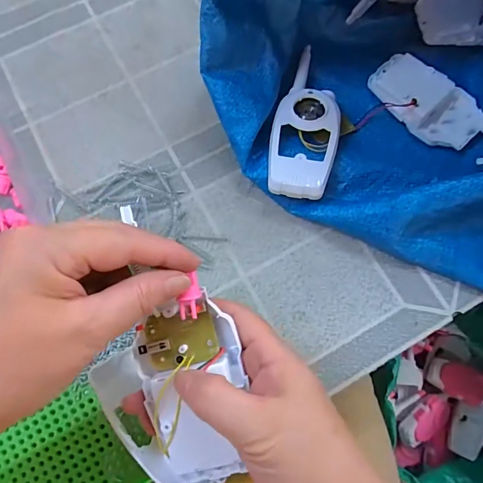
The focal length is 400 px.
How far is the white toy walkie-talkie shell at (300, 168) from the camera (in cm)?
36.1
